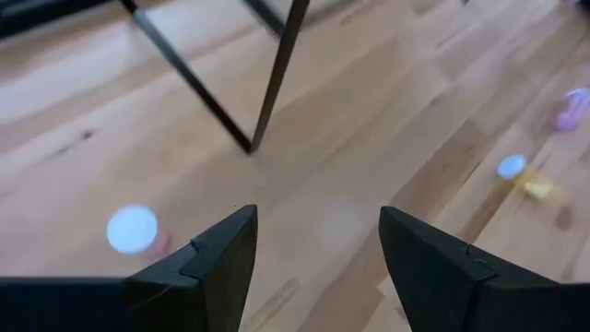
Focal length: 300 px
- the pink bottle at pixel column 568, row 120 distance (gripper tips): 44 centimetres
- gripper tip distance to the white cap at pixel column 132, row 227: 12 centimetres
